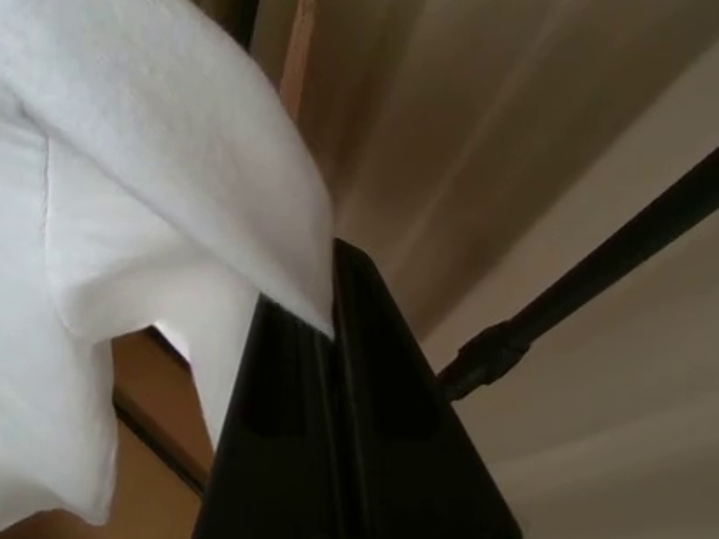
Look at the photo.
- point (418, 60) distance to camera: 55 cm.
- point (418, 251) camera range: 74 cm.
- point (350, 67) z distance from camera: 62 cm.
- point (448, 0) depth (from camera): 49 cm.
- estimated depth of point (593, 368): 64 cm.
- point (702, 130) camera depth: 42 cm.
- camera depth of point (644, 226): 27 cm.
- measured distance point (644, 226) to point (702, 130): 20 cm.
